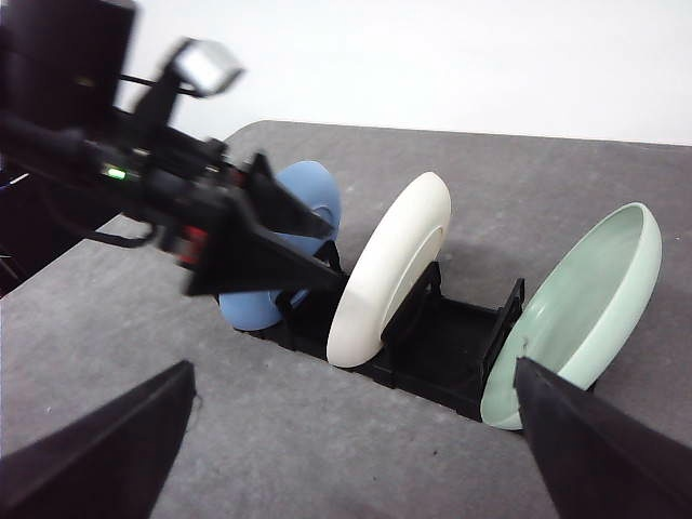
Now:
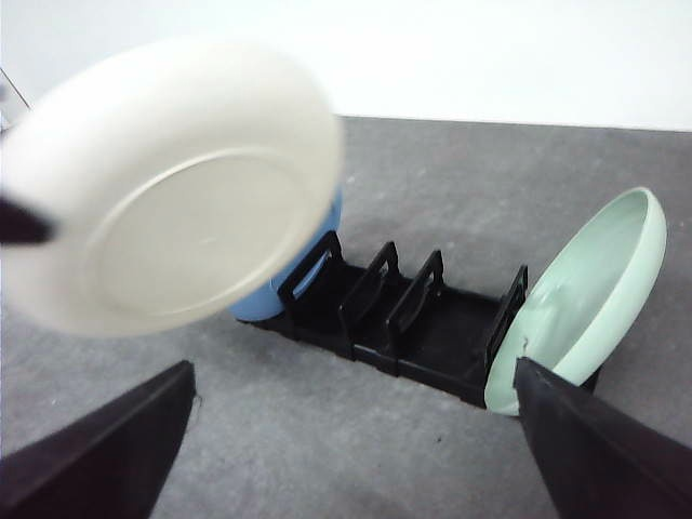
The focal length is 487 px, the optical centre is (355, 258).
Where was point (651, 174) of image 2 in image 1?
[648, 188]
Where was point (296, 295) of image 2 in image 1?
[294, 305]
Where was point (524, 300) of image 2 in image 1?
[521, 313]
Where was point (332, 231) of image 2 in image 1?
[331, 241]
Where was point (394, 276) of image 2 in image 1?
hidden
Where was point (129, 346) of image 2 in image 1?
[125, 354]
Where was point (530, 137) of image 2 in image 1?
[528, 150]
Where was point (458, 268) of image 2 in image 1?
[456, 280]
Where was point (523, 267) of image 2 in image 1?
[520, 280]
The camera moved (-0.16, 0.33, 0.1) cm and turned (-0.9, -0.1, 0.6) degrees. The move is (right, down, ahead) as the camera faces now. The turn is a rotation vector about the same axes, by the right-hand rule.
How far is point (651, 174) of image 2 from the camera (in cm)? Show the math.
Same point in image 1: (648, 188)
Lens distortion: small
With the camera's turn undone = (648, 188) rotated by (0.9, 0.1, -0.6) degrees = (649, 177)
Parallax in y = 177 - 174 = 3 px, too small to triangulate
Estimated depth: about 59.3 cm
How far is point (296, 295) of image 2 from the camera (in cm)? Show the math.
Same point in image 1: (294, 305)
Lens distortion: small
With the camera's turn undone = (294, 305) rotated by (0.9, 0.1, -0.6) degrees = (295, 298)
Parallax in y = 298 - 295 = 3 px, too small to triangulate
Estimated depth: about 54.4 cm
